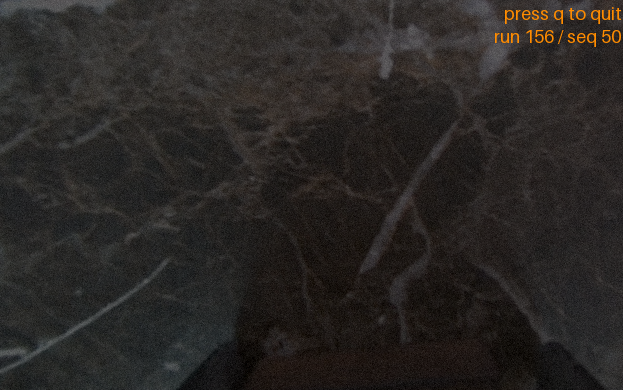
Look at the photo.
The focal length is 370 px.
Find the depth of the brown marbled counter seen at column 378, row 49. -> The camera is 8.8 cm from the brown marbled counter seen at column 378, row 49.
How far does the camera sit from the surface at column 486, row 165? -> 8.8 cm or so.
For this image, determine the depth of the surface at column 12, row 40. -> Roughly 10.4 cm from the viewpoint.
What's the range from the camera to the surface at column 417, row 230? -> It's roughly 9.4 cm from the lens.
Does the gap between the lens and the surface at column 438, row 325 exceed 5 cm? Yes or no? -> Yes.
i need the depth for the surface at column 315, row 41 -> Somewhere near 9.0 cm.
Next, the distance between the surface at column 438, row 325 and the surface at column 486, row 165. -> Somewhere around 4.1 cm.
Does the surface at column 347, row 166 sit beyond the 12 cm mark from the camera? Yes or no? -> No.
